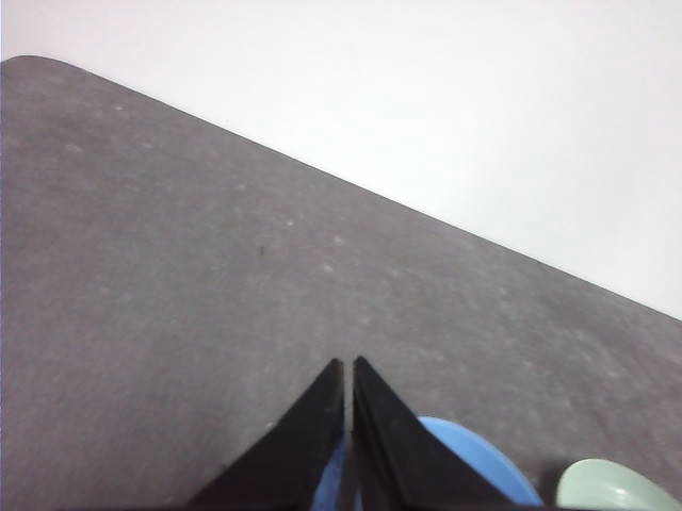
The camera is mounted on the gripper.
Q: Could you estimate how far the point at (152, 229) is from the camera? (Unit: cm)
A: 45.2 centimeters
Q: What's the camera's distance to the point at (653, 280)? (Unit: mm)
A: 924 millimeters
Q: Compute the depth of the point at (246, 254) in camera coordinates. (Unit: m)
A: 0.487 meters
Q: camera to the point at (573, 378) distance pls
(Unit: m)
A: 0.595 meters
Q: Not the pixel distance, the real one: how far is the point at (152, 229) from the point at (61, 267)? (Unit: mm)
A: 99 millimeters
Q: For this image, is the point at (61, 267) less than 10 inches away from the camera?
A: no
